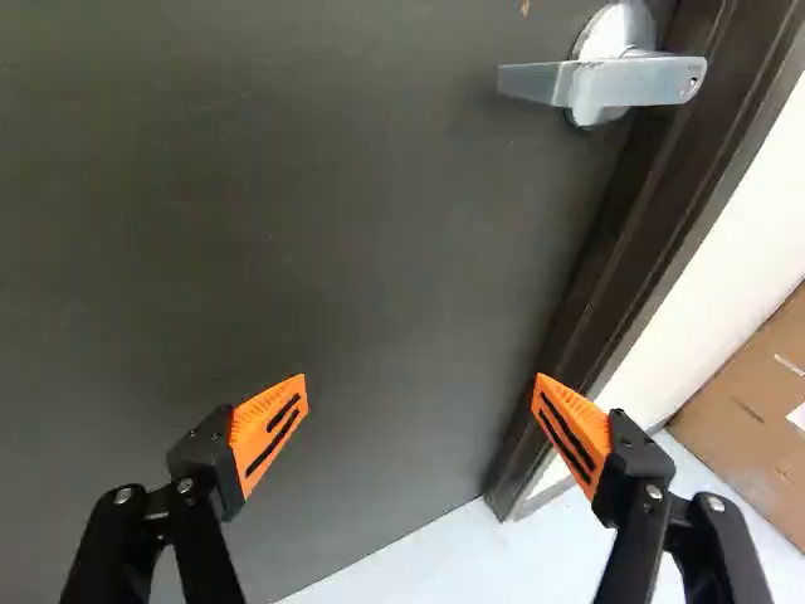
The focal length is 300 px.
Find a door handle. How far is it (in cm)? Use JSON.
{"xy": [616, 72], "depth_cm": 17.2}
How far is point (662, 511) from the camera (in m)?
0.097
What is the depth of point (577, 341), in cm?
43.0
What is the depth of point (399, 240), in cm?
25.9
